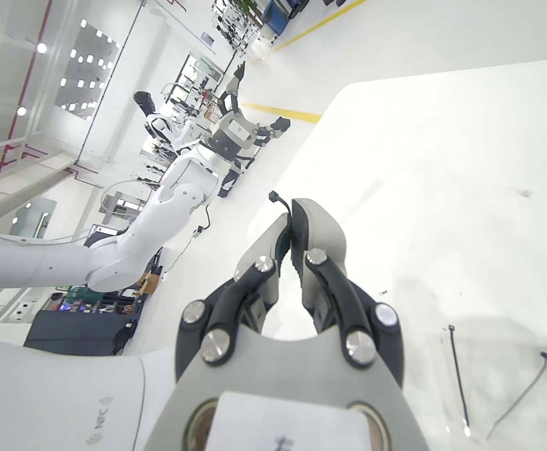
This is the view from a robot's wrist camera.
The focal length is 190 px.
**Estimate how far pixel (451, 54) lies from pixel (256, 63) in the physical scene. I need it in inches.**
195.4

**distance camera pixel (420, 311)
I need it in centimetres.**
24.9

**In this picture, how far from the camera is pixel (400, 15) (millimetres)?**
1557

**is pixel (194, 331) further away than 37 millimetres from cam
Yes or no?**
yes

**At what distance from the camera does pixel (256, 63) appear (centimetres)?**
478.4

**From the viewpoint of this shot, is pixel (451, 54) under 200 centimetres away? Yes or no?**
yes

